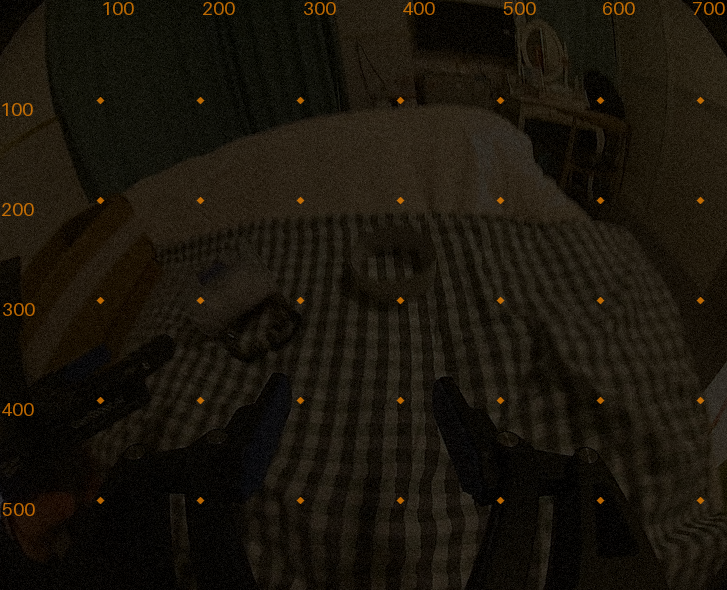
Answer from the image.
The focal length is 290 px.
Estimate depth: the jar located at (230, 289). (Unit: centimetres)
25.0

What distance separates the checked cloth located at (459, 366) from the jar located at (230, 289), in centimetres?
20.7

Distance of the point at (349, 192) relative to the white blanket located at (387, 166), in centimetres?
8.3

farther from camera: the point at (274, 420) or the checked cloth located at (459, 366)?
checked cloth located at (459, 366)

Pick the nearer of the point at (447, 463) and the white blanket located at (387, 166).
point at (447, 463)

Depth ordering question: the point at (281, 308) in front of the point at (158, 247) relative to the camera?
Yes.

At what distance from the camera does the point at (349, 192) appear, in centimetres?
38.5

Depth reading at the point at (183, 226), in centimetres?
42.2

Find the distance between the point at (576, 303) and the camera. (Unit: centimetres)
22.0

